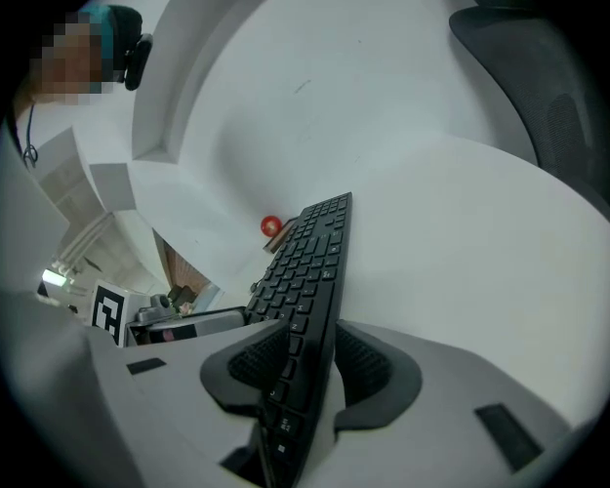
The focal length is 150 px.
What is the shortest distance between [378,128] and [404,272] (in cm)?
36.5

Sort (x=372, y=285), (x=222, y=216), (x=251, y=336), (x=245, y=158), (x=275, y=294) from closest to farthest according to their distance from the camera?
(x=251, y=336)
(x=372, y=285)
(x=275, y=294)
(x=245, y=158)
(x=222, y=216)

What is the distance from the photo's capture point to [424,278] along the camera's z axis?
0.100m

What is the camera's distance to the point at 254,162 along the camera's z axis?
0.452 meters

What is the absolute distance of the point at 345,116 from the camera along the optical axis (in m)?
0.293

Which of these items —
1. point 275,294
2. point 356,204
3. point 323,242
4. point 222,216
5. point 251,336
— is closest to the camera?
point 251,336

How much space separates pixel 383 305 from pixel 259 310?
0.132 metres

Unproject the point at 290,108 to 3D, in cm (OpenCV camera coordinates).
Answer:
(-4.0, -36.2, 31.4)

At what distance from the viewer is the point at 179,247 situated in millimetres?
717

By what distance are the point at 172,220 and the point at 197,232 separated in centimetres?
13.1

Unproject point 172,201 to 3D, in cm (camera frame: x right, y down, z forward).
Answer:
(-58.9, -19.0, 51.4)

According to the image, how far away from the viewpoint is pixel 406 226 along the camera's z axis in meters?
0.153

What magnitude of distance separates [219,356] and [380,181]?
37.3cm

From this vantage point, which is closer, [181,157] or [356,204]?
[356,204]

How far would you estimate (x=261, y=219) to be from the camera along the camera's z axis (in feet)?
2.034

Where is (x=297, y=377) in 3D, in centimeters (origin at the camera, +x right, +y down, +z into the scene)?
(-0.7, 10.9, 9.5)

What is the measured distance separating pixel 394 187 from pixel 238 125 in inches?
19.10

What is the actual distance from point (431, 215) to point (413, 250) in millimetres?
54

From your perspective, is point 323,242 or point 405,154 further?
point 405,154

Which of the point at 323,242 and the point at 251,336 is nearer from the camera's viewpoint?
the point at 251,336

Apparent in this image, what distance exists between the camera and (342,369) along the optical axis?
0.085 meters

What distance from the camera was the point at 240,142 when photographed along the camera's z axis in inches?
16.23

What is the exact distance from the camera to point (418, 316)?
8.4 centimetres
